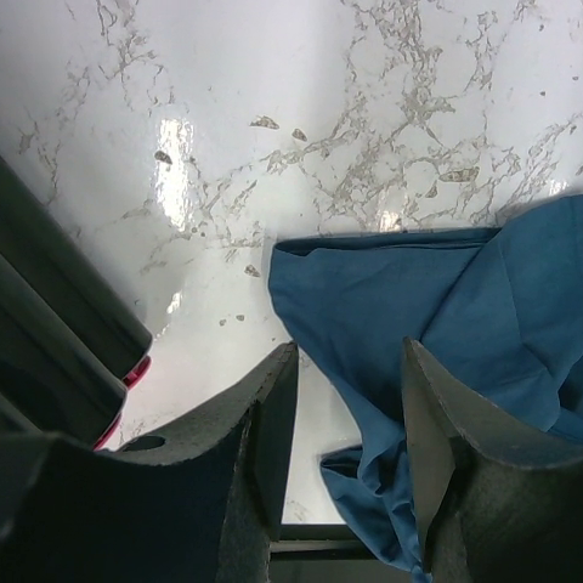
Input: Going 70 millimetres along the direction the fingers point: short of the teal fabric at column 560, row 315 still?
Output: Yep.
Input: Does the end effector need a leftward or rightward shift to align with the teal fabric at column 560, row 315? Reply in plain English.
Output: The teal fabric at column 560, row 315 lies to the gripper's right.
